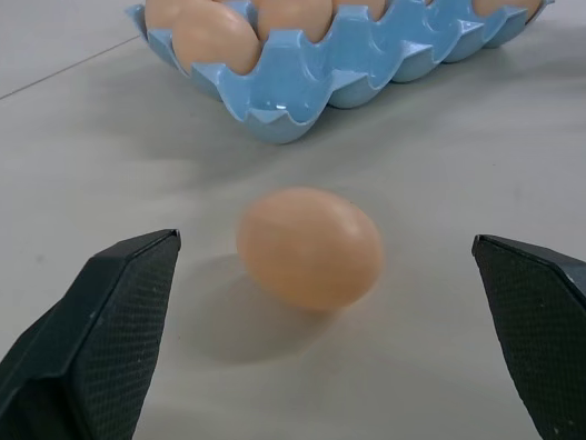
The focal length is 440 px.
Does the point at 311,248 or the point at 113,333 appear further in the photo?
the point at 311,248

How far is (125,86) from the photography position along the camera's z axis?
25.3 cm

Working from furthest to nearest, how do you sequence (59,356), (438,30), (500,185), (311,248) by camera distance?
(438,30) > (500,185) > (311,248) > (59,356)

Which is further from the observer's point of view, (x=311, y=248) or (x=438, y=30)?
(x=438, y=30)

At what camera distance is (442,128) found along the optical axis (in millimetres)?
229

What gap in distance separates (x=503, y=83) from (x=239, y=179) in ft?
0.572

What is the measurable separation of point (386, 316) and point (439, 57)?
160 millimetres

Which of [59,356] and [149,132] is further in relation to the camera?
[149,132]

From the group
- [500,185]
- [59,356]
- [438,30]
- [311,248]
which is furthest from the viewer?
[438,30]

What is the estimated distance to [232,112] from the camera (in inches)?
7.74

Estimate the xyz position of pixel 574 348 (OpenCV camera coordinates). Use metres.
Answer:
(0.044, 0.020, 0.067)

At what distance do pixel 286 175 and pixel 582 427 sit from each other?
0.505ft

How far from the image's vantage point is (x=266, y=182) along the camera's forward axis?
0.198 m

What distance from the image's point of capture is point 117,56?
0.278 m

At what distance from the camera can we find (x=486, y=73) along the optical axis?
268 mm

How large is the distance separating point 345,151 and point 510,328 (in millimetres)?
140

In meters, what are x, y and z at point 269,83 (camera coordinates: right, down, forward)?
(-0.011, -0.064, 0.206)

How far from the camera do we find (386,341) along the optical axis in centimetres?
13.9

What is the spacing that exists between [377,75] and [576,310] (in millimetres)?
180

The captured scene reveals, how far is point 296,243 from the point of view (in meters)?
0.128

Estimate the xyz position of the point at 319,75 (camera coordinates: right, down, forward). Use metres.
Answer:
(0.013, -0.071, 0.213)

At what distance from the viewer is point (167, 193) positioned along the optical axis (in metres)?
0.193

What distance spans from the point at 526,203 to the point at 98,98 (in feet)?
0.742
